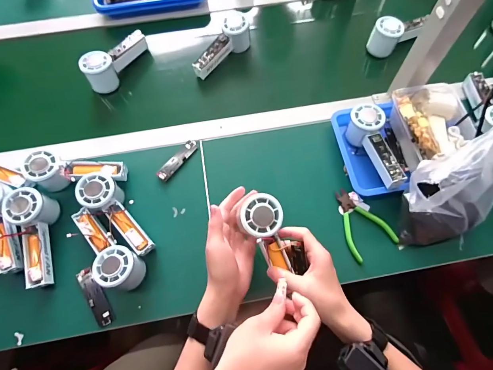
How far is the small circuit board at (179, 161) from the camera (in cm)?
54.7
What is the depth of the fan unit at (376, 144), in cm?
51.8
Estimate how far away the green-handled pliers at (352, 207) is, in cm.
50.4
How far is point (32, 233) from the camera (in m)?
0.451
